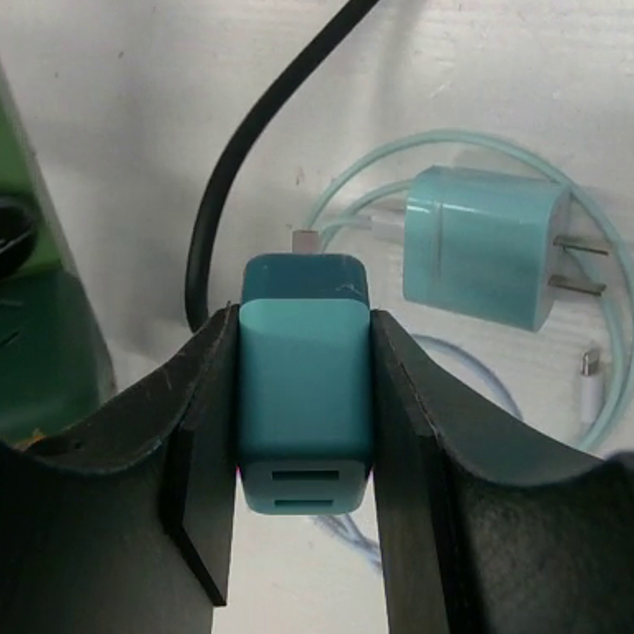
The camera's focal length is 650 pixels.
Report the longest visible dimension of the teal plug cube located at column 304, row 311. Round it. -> 5 cm
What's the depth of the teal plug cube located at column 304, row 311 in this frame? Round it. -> 13 cm
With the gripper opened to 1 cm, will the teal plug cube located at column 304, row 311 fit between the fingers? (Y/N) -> N
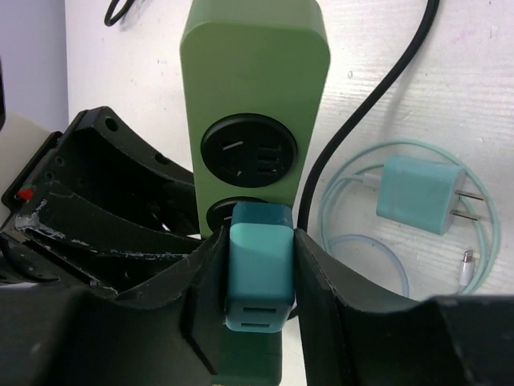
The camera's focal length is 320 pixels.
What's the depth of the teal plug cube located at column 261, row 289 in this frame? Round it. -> 12 cm
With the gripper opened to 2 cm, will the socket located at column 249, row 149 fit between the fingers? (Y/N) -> N
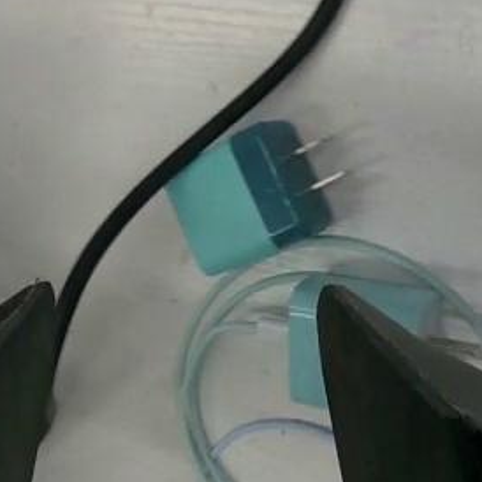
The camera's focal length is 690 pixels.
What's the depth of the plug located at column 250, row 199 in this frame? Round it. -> 23 cm
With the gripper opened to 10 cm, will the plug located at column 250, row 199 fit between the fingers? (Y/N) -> Y
